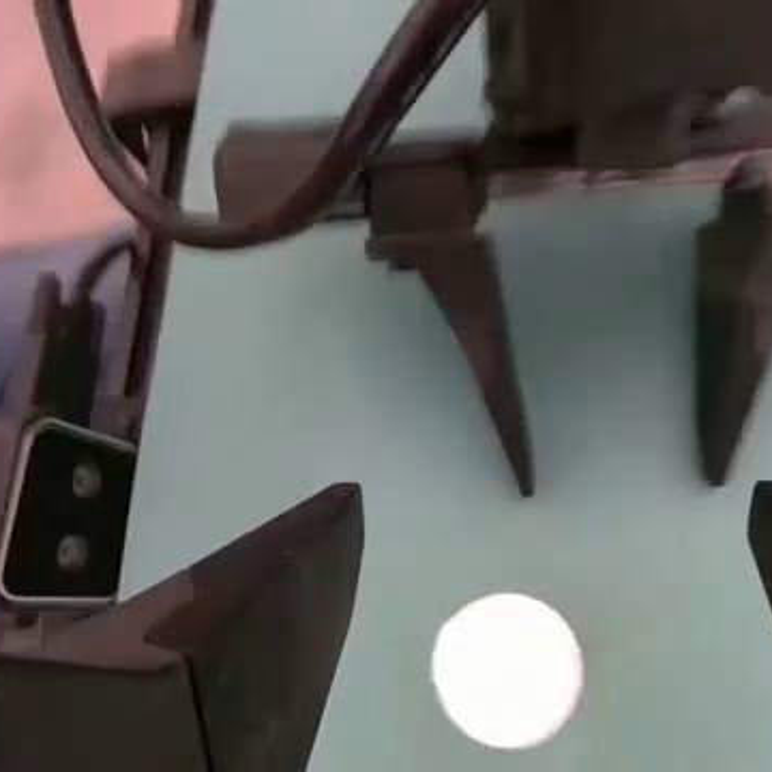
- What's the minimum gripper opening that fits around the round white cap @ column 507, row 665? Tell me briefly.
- I'd put it at 2.7 cm.
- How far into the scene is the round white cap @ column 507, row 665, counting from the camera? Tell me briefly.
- Looks like 12.6 cm.
